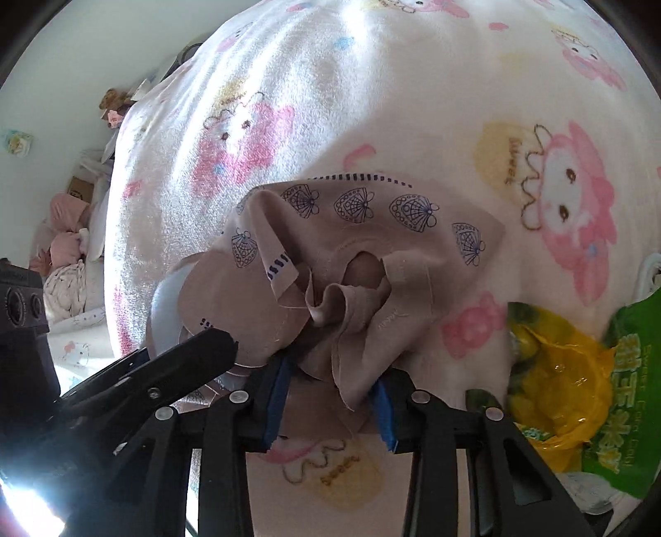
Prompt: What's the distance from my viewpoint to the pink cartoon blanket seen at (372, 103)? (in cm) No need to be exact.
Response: About 11 cm from the camera.

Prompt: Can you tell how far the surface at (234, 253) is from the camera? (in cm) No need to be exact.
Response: I'd say 11 cm.

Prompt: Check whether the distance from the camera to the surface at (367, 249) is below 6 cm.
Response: No.

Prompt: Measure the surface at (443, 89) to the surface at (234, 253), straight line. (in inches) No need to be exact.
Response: ~5 in

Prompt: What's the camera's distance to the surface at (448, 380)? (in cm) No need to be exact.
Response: It's 9 cm away.

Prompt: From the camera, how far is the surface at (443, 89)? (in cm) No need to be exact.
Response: Its depth is about 10 cm.

